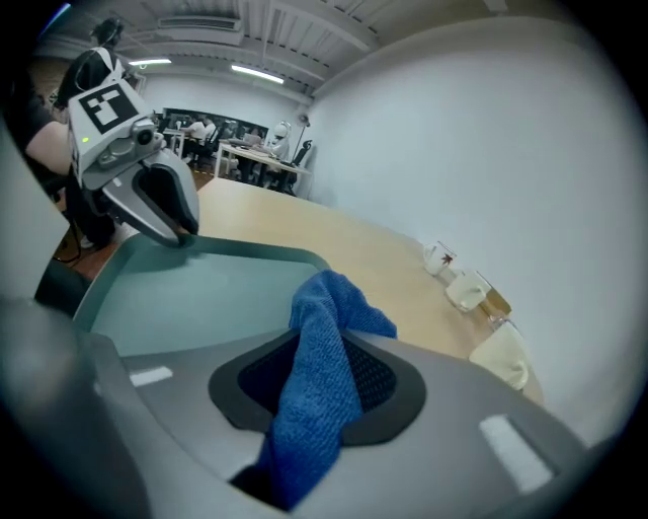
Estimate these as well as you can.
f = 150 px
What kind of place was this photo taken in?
It is an indoor workspace with white walls, desks and people in the background.

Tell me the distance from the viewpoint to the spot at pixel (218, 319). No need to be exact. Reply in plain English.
It's 11 centimetres away.

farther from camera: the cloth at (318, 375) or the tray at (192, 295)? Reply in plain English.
The tray, by depth.

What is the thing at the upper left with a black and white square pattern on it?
It is another robotic gripper with a square marker stuck on it.

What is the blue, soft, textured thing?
A blue cloth

